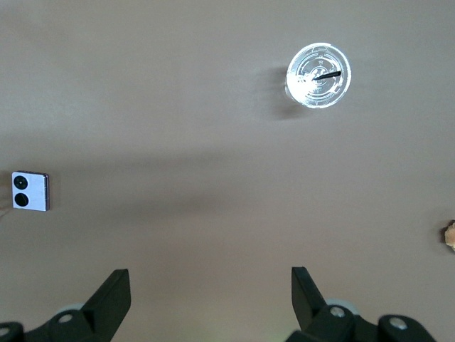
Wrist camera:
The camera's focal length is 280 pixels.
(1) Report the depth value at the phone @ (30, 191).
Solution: Maybe 0.606 metres.
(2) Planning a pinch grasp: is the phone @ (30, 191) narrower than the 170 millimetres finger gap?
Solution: Yep.
